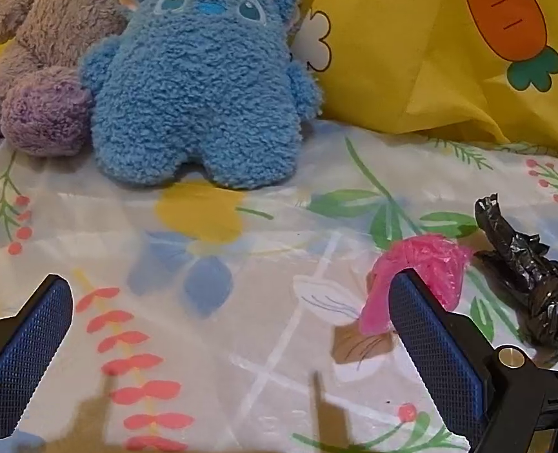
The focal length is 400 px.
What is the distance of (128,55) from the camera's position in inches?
10.28

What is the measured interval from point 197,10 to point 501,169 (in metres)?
0.317

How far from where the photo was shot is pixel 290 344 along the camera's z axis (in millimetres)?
212

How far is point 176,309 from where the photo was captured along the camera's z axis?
21.7 centimetres

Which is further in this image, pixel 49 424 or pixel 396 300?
pixel 49 424

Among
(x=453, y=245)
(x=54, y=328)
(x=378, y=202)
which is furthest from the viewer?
(x=378, y=202)

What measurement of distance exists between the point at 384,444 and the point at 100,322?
167 mm

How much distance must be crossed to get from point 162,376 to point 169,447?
0.129 ft

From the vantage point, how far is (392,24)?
26.5cm

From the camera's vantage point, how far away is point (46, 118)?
0.237 m

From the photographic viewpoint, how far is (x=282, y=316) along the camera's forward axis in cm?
22.4

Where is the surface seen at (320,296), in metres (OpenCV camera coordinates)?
(0.026, 0.043, 0.239)

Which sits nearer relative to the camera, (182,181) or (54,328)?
(54,328)

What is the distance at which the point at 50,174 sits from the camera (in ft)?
0.924

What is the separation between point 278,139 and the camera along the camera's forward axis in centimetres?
28.7

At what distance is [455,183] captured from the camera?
322 millimetres

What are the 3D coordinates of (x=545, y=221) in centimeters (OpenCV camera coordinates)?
(24.3, 0.5, 29.7)

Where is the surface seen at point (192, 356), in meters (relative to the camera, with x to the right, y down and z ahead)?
(-0.044, 0.070, 0.198)

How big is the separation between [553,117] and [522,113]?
0.038 meters

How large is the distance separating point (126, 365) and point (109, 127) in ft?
0.548

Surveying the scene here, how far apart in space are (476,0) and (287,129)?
0.767 feet

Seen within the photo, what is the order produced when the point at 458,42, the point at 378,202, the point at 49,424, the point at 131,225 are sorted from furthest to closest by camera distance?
the point at 458,42 → the point at 378,202 → the point at 131,225 → the point at 49,424

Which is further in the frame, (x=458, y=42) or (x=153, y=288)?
(x=458, y=42)
